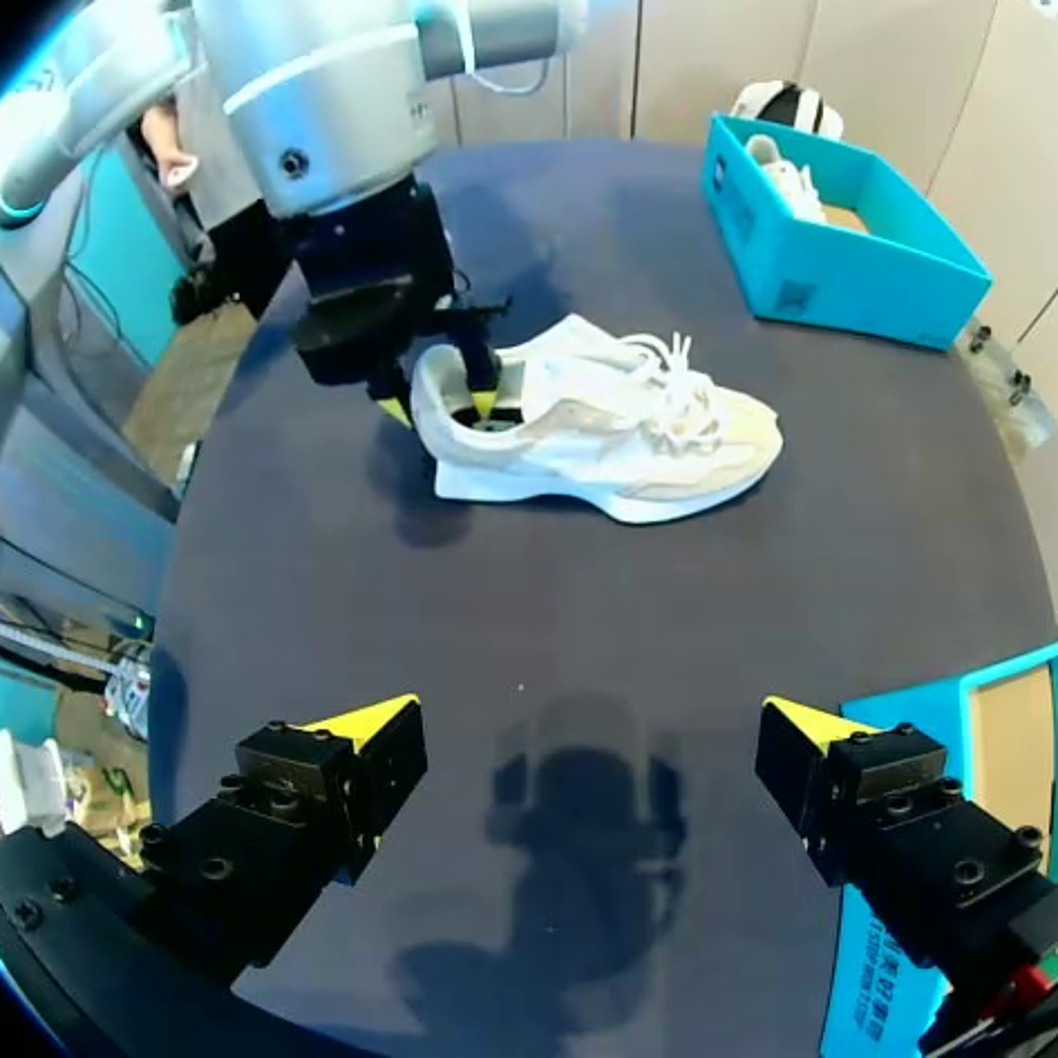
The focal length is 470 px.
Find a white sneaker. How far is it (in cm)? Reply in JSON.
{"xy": [607, 421], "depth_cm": 29.4}
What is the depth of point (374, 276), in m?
0.201
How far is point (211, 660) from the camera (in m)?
0.315
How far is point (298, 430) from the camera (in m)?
0.408
